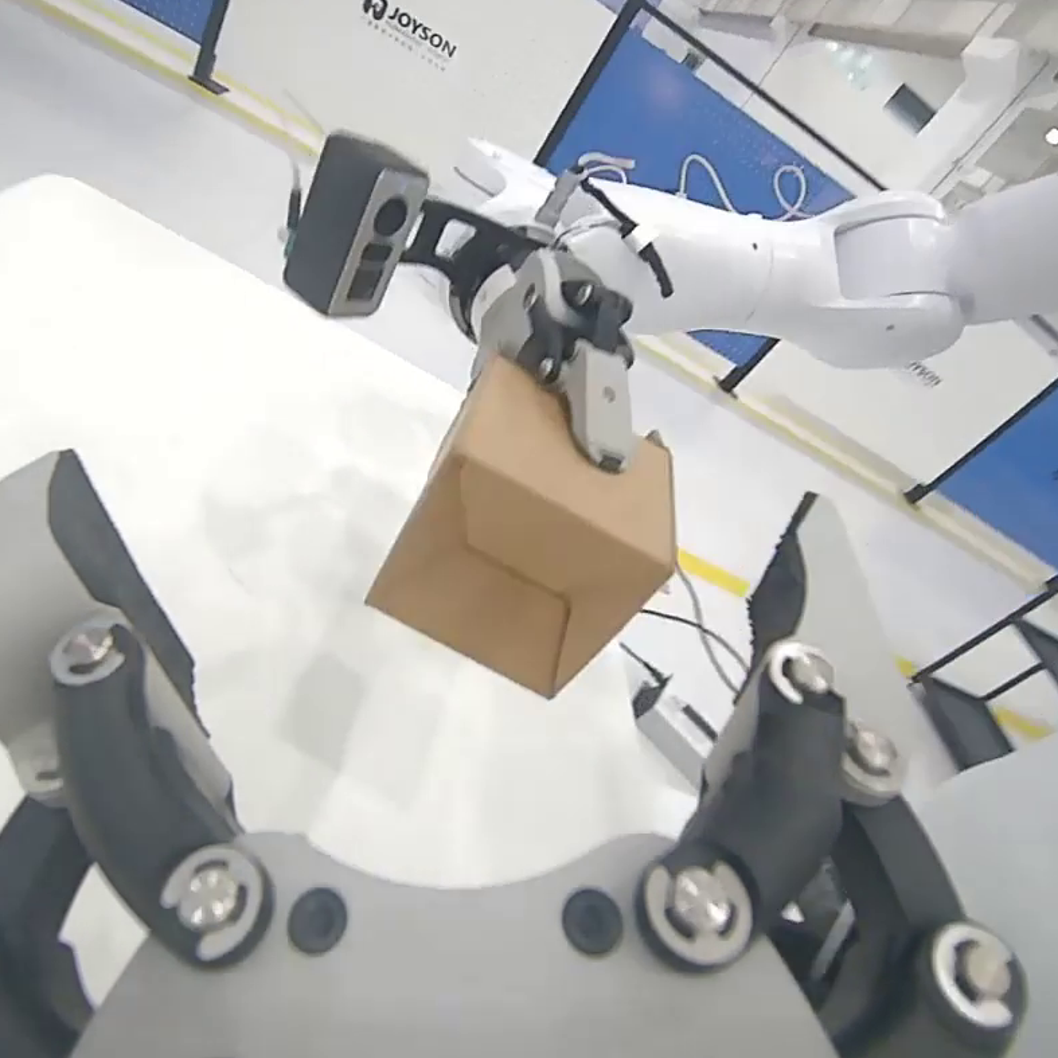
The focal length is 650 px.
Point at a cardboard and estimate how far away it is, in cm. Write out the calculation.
Pixel: (523, 558)
Opposite edges: (427, 479), (653, 592)
Apparent size = sqrt((653 - 427)^2 + (592 - 479)^2) = 253 px
Actual size ≈ 8.0 cm
Distance = focal length * actual size / apparent size = 650 * 8.0 / 253 = 20.6 cm
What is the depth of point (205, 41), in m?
2.606
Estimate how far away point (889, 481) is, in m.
3.714
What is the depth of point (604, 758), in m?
0.435
